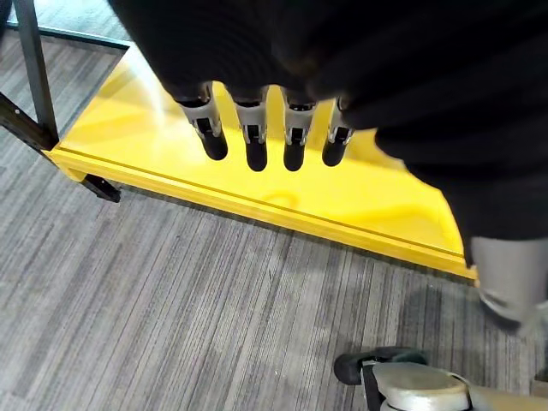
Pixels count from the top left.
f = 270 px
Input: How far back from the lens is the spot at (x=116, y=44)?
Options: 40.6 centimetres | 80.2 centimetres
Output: 80.2 centimetres
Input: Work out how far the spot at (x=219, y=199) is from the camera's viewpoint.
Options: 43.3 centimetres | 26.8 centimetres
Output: 43.3 centimetres
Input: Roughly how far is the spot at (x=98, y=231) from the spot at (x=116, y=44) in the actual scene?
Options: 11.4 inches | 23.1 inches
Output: 23.1 inches
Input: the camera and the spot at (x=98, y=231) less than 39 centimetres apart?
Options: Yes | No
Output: No
